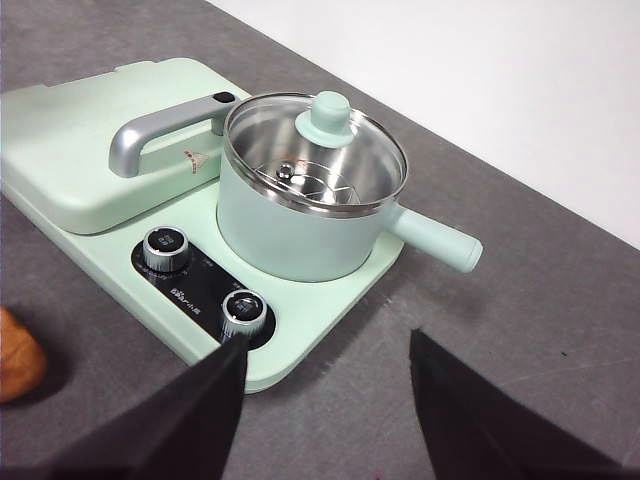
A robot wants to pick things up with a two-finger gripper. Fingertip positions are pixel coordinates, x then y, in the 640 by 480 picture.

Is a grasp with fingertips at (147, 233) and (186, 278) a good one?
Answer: Yes

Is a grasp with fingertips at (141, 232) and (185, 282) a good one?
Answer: Yes

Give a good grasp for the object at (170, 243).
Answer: [[155, 293], [168, 222]]

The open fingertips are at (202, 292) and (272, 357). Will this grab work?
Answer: Yes

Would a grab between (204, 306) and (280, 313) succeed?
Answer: Yes

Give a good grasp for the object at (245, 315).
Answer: [[207, 310], [278, 323]]

